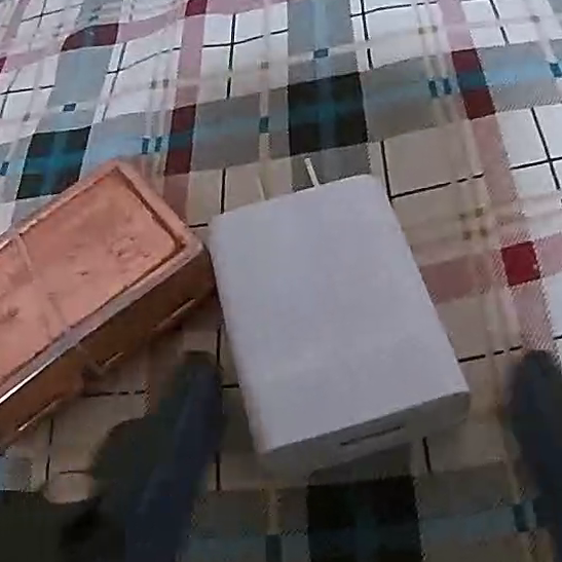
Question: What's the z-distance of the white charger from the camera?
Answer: 11 cm.

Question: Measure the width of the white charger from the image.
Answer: 4 cm.

